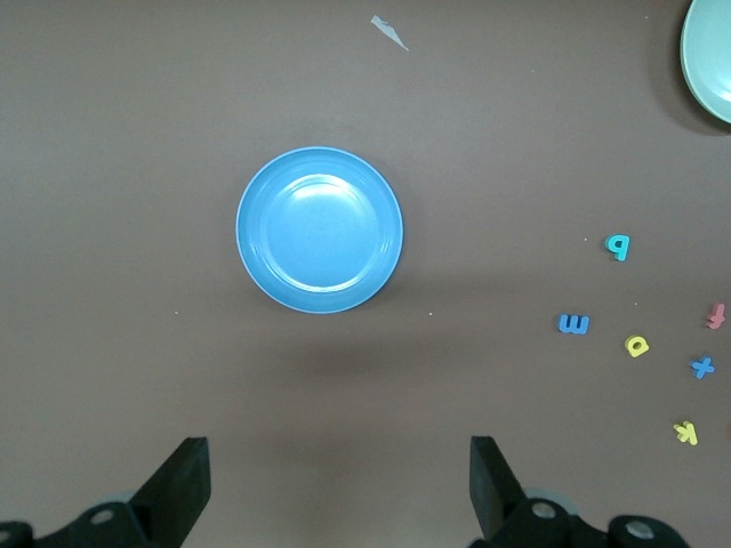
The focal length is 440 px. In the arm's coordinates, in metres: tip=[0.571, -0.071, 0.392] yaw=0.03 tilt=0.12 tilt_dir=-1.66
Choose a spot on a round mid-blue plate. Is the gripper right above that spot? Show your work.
Round mid-blue plate: at (318, 219)
Going straight down, the gripper lands at: (365, 264)
Offset right in the image ≈ -0.056 m
Offset up in the image ≈ 0.056 m
Image right, in the arm's axes = (cos(yaw), sin(yaw)) = (cos(0.03), sin(0.03)) = (1.000, 0.030)
Image up, in the arm's axes = (-sin(yaw), cos(yaw)) = (-0.030, 1.000)
Move = offset right · image right + offset up · image up = -0.056 · (1.000, 0.030) + 0.056 · (-0.030, 1.000) = (-0.058, 0.054) m
Goal = tip + move = (0.571, -0.071) + (-0.058, 0.054) = (0.513, -0.017) m
Distance to move = √((-0.058)² + 0.054²) = 0.079 m
Lined up (within 0.02 m)? 0.079 ≥ 0.02, so no
